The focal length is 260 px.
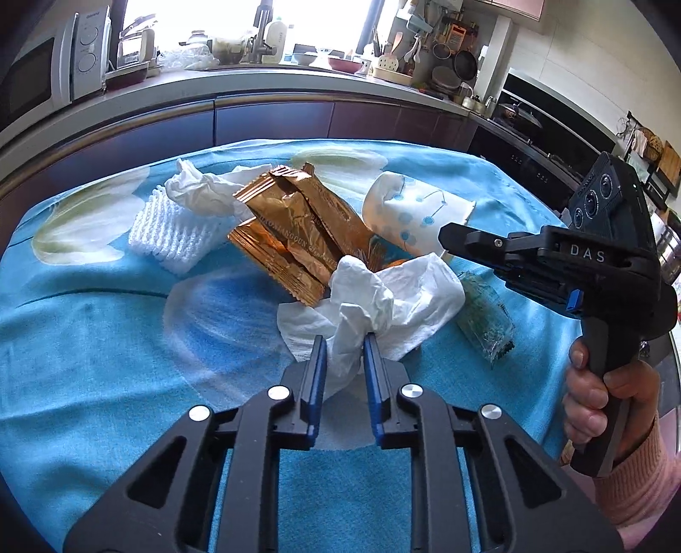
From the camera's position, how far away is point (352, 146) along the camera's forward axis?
33.2 centimetres

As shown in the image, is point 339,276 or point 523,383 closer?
point 339,276

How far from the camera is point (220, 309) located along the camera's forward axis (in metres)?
0.14

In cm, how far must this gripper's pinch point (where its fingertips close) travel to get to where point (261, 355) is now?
4.4

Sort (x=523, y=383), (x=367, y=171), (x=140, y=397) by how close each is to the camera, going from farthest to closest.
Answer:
(x=367, y=171)
(x=523, y=383)
(x=140, y=397)

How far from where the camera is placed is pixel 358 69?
37.34 inches

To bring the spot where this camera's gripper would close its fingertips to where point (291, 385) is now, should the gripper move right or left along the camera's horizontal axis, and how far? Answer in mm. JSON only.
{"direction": "left", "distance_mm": 18}

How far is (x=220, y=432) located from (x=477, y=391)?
151 millimetres

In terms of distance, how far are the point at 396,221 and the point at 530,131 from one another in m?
1.55

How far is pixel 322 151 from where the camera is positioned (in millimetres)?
301

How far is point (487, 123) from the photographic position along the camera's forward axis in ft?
3.72

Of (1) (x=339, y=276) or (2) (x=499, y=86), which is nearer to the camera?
(1) (x=339, y=276)

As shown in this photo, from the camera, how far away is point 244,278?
164 mm

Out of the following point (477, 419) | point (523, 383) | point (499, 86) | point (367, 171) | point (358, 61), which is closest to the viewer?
point (477, 419)

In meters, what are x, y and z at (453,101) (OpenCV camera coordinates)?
(0.796, -1.266, 1.474)

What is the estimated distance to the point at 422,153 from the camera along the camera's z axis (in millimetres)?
392

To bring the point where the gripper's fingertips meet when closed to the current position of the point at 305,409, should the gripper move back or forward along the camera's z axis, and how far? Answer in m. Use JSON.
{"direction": "back", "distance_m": 0.057}

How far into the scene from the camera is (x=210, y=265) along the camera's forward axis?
6.43 inches

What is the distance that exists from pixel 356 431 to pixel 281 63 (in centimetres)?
123.7

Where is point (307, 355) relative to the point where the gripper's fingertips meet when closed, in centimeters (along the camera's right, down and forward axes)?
(-1.8, 0.7, 0.1)

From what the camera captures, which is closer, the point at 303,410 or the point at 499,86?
the point at 303,410

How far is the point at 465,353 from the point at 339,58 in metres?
1.26

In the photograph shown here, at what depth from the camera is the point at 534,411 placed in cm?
13.5

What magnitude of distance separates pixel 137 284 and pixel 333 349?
0.14 meters

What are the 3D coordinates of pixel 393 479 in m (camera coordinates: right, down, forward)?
(0.025, 0.101, 0.100)

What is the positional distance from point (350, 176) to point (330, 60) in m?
1.06

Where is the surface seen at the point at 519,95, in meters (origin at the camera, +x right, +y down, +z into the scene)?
(1.212, -1.242, 1.167)
